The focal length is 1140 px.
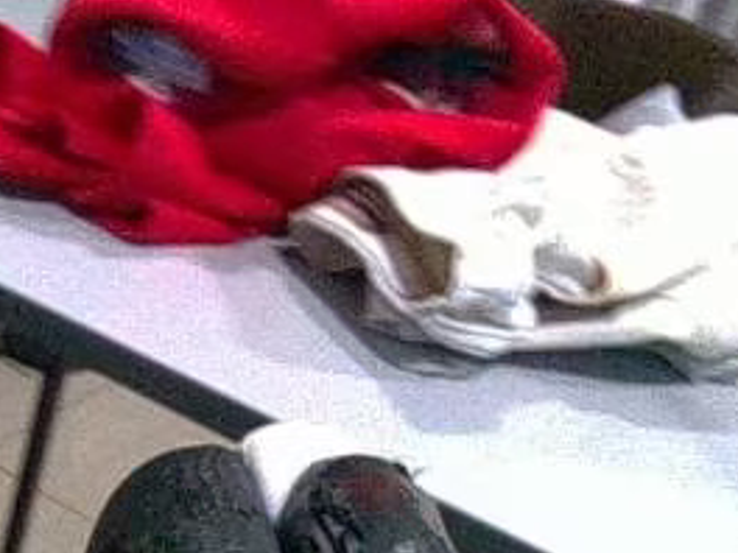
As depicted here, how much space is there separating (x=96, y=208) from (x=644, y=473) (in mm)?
253

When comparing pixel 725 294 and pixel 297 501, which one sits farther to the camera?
pixel 725 294

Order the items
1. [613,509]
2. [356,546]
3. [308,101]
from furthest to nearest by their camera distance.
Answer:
[308,101] → [613,509] → [356,546]

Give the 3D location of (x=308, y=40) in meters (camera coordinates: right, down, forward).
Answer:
(-0.028, -0.104, 0.530)

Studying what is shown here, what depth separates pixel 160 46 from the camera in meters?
0.518

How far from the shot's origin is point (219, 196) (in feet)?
1.691

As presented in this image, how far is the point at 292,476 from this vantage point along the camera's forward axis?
89 millimetres

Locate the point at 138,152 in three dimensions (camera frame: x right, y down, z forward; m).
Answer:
(-0.097, -0.052, 0.482)

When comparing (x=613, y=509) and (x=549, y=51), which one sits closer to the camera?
(x=613, y=509)

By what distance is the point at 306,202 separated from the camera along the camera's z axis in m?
0.534

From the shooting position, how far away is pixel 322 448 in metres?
0.094

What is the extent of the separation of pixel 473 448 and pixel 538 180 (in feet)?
0.685

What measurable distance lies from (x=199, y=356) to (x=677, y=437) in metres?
0.200

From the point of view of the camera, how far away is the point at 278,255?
531 mm

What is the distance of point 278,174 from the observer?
0.531m

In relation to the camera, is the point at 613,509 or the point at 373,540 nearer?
the point at 373,540

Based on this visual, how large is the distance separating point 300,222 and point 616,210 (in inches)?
5.78

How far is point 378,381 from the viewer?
0.441 meters

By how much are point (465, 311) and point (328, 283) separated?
9.7 centimetres

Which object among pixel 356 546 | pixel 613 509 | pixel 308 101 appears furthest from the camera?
pixel 308 101

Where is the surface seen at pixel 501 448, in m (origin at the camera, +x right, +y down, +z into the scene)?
(0.047, 0.063, 0.423)

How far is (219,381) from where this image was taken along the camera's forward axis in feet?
1.315

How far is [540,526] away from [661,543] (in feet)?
0.144
